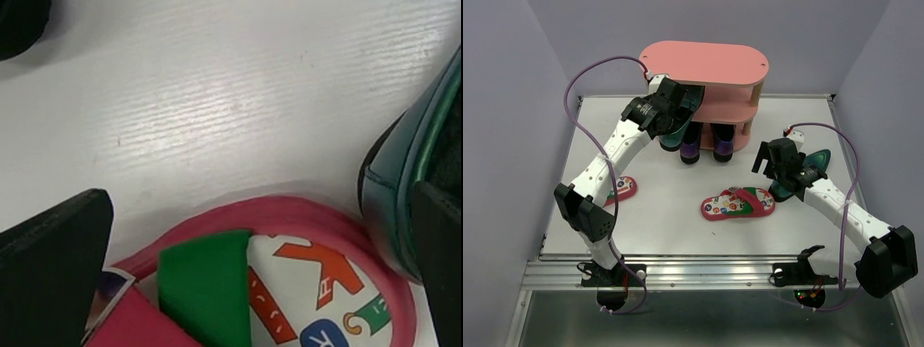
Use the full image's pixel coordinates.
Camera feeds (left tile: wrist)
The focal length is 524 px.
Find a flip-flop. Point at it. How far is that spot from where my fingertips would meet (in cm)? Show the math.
Where the fingertips would meet: at (258, 198), depth ≈ 14.9 cm
Flip-flop: at (247, 338), depth ≈ 22.6 cm
Ahead = object depth - fingertip depth = 22.6 - 14.9 = 7.7 cm
Right of the fingertips ≈ -0.8 cm
Down from the fingertips ≈ 7.0 cm
Straight-line distance = √(ahead² + right² + down²) = √(7.7² + (-0.8)² + 7.0²) = 10.4 cm
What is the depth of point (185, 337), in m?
0.220
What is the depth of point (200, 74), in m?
0.283
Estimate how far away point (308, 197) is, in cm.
27.4
